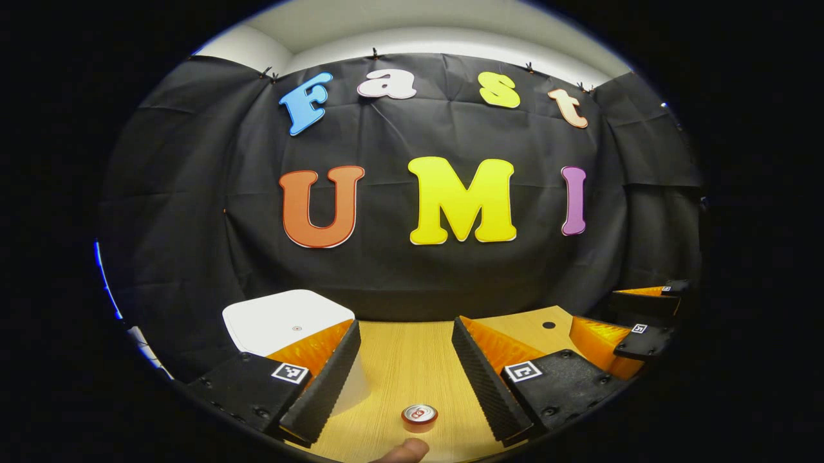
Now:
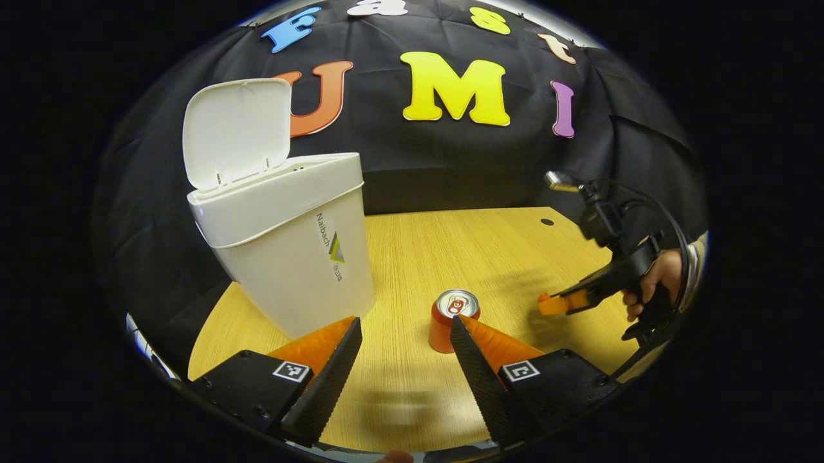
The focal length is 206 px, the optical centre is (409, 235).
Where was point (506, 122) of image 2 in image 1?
[512, 236]
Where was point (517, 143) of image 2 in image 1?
[524, 254]
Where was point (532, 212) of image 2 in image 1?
[536, 316]
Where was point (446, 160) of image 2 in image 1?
[451, 279]
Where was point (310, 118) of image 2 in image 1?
[327, 231]
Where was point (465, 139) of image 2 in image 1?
[471, 260]
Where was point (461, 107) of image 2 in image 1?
[467, 227]
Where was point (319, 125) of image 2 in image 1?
[335, 241]
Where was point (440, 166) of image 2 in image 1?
[445, 286]
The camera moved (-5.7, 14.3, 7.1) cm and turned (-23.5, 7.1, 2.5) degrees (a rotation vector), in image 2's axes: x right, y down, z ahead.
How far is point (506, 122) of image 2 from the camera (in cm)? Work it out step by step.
Match in image 1: (512, 236)
Lens distortion: too large to triangulate
Depth: about 51.4 cm
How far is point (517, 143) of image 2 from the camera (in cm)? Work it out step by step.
Match in image 1: (524, 254)
Lens distortion: too large to triangulate
Depth: about 55.5 cm
